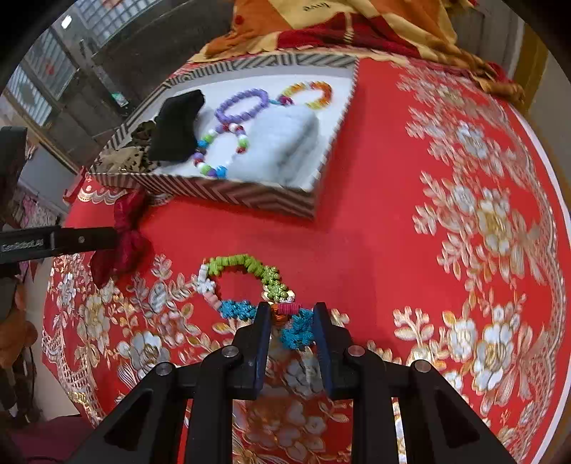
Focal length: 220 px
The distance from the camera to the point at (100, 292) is seven inches.
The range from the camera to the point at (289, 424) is four inches.
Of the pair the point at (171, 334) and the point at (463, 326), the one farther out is the point at (171, 334).
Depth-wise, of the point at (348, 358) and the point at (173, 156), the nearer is the point at (348, 358).
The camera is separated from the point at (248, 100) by nine inches.
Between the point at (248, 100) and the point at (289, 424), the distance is thirteen inches.
